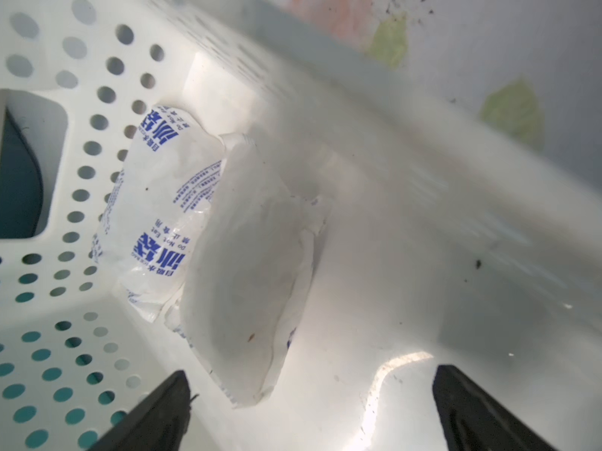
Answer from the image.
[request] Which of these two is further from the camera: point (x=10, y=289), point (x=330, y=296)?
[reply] Point (x=10, y=289)
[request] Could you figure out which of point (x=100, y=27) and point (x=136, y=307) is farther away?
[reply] Point (x=136, y=307)
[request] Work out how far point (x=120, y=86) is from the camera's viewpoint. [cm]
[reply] 14cm
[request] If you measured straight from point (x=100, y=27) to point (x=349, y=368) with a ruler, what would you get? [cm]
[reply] 19cm
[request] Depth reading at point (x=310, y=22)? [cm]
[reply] 13cm
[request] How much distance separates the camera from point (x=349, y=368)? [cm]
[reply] 13cm
